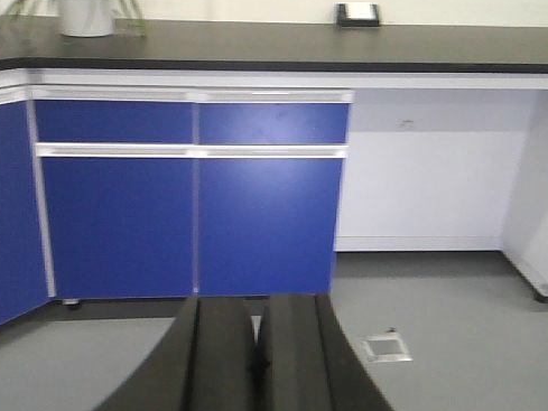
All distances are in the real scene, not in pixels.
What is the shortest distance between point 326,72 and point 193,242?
0.581 meters

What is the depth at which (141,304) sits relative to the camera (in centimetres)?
168.4

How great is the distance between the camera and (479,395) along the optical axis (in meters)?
1.402

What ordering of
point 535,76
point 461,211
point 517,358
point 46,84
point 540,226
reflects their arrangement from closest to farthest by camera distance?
point 46,84 < point 535,76 < point 517,358 < point 540,226 < point 461,211

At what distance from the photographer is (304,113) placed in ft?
4.557

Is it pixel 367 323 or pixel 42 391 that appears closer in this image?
pixel 42 391

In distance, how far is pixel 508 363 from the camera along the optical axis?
152.4 centimetres

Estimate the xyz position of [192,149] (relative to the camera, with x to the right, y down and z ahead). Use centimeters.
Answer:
(-20.9, -14.3, 140.2)

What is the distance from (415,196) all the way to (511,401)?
745 mm

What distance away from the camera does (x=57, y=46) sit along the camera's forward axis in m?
1.371

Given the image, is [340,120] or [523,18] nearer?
[340,120]

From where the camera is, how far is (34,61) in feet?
4.130

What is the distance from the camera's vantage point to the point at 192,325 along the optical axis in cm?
10.7

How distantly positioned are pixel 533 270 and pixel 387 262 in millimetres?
462

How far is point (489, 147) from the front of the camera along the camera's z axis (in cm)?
186.5

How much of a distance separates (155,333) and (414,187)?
97.9 cm

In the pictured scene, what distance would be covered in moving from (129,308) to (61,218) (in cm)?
37.1

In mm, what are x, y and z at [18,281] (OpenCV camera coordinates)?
(-671, 200, 1449)

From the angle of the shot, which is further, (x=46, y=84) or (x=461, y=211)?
(x=461, y=211)

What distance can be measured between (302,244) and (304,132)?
13.00 inches

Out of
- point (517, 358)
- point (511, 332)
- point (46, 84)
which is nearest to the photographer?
point (46, 84)

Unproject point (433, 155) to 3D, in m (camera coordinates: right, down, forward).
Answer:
(0.528, -0.169, 1.862)

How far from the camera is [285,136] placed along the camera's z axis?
141.0 cm
